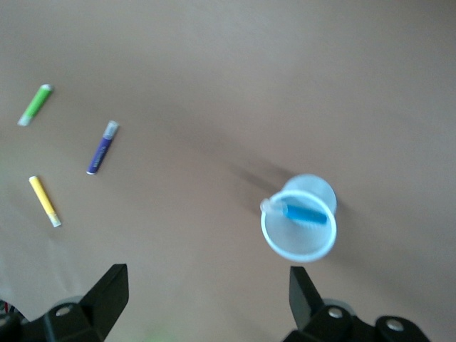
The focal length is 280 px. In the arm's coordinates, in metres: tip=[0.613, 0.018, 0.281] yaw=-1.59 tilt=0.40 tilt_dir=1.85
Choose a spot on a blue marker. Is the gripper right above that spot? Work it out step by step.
Blue marker: pixel (111, 128)
Going straight down, the gripper lands at: (290, 171)
Error right in the image: about -0.340 m
Error up in the image: about 0.059 m
Image right, in the arm's axes = (cos(yaw), sin(yaw)) = (cos(-1.59), sin(-1.59)) = (-0.019, -1.000)
Image up, in the arm's axes = (-sin(yaw), cos(yaw)) = (1.000, -0.019)
Move = error right * image right + error up * image up = -0.340 * (-0.019, -1.000) + 0.059 * (1.000, -0.019) = (0.065, 0.339) m
Goal = tip + move = (0.613, 0.018) + (0.065, 0.339) = (0.678, 0.357) m
Length of the move = sqrt(0.065^2 + 0.339^2) = 0.345 m
Lined up (within 0.02 m)? 0.345 >= 0.02, so no
